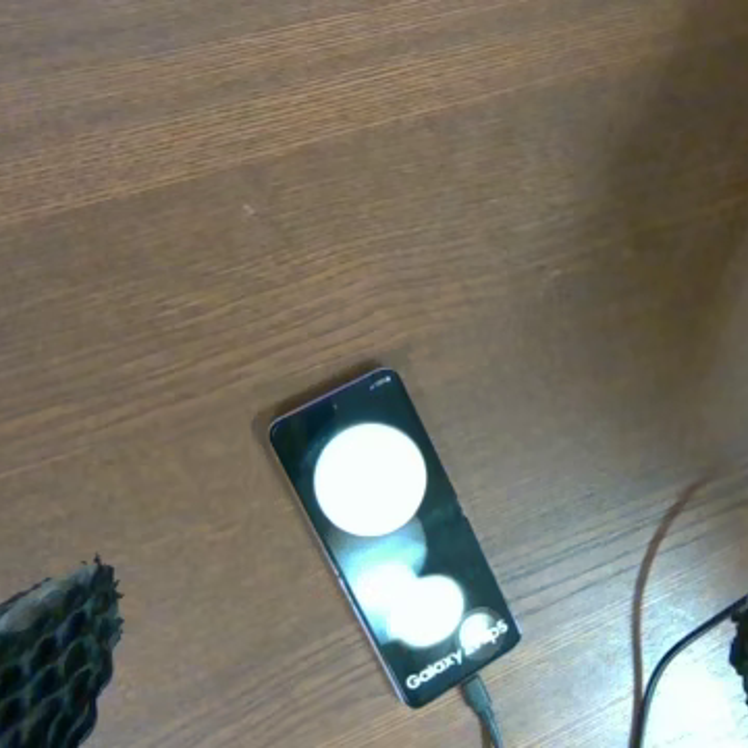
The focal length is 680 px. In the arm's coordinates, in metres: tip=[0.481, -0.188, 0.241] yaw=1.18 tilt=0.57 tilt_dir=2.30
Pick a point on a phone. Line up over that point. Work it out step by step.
Phone: pixel (354, 449)
Where the gripper would land: (304, 470)
Gap right in the picture ≈ 0.024 m
Gap up in the picture ≈ 0.009 m
Picture right, in the arm's axes = (cos(yaw), sin(yaw)) = (cos(1.18), sin(1.18)) = (0.381, 0.925)
Picture up, in the arm's axes = (-sin(yaw), cos(yaw)) = (-0.925, 0.381)
Move = gap right × picture right + gap up × picture up = 0.024 × (0.381, 0.925) + 0.009 × (-0.925, 0.381) = (0.001, 0.026) m
Goal = tip + move = (0.481, -0.188) + (0.001, 0.026) = (0.482, -0.162) m
Distance to move = √(0.001² + 0.026²) = 0.026 m
Lined up already (within 0.02 m)? 0.026 ≥ 0.02, so no
